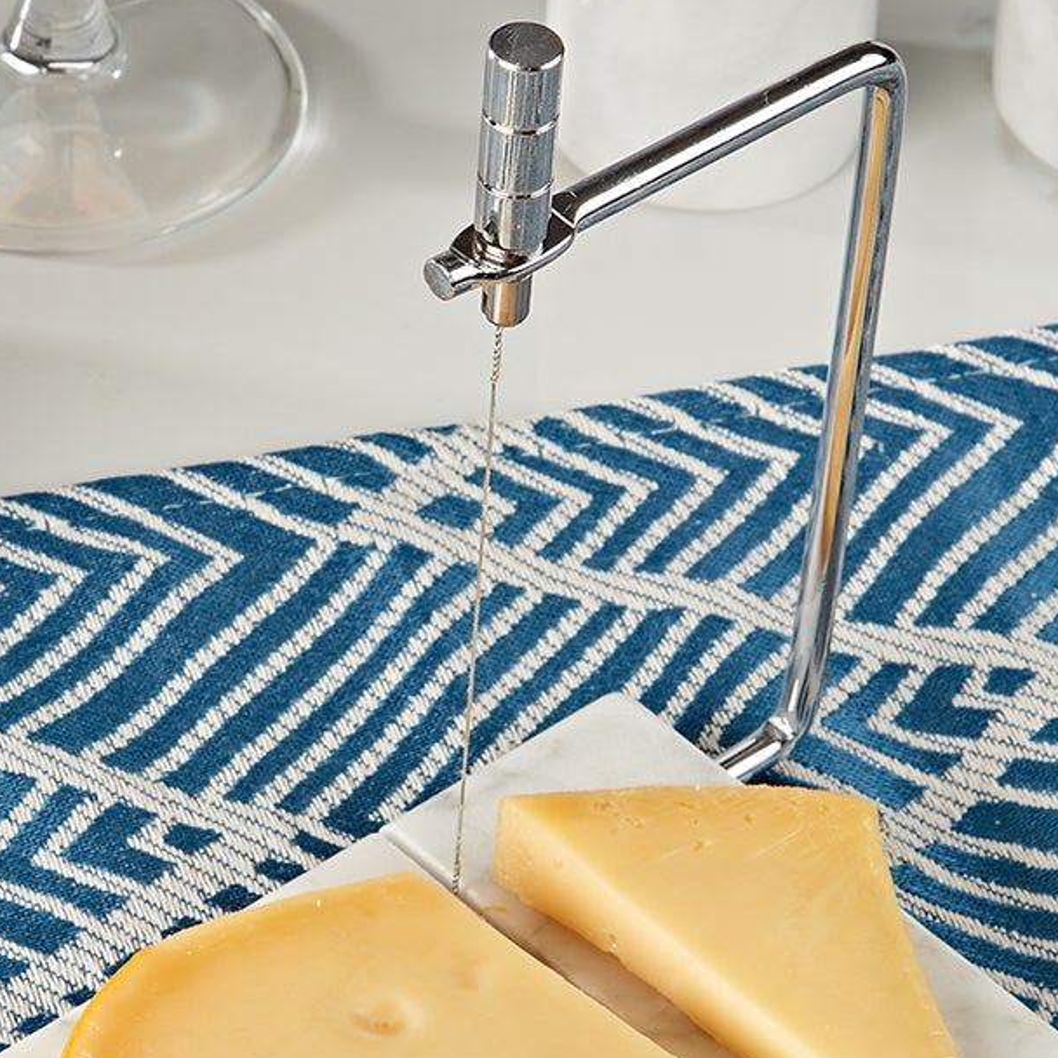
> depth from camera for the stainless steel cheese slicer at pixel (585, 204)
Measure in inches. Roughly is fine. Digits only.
31
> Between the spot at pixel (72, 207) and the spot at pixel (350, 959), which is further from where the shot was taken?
spot at pixel (72, 207)
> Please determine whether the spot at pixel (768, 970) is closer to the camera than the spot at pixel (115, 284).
Yes
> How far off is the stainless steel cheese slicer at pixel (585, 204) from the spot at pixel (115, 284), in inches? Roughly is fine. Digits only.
8
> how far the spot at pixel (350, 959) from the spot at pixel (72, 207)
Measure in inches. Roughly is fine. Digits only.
9
